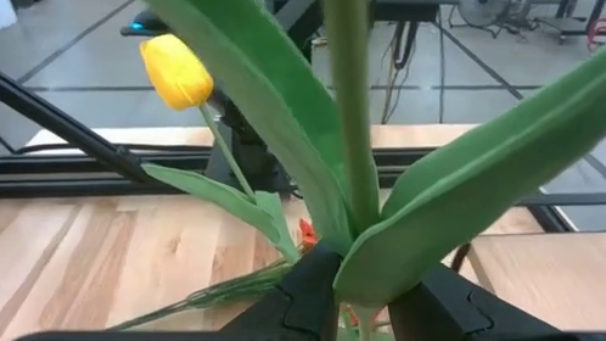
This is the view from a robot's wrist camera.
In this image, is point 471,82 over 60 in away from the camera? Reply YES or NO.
YES
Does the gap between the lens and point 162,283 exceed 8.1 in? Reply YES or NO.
YES
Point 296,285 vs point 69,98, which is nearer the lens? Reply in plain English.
It looks like point 296,285 is nearer.
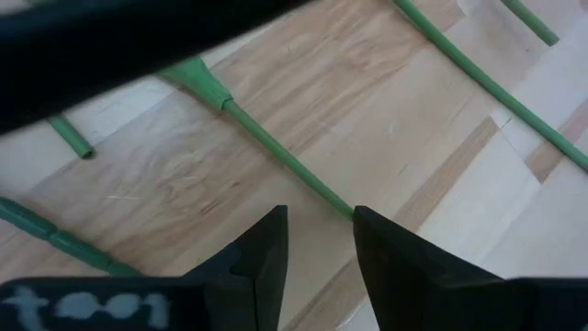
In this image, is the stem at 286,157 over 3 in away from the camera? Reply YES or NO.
YES
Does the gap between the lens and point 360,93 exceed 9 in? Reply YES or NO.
NO
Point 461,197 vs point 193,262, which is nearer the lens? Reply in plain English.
It looks like point 193,262 is nearer.
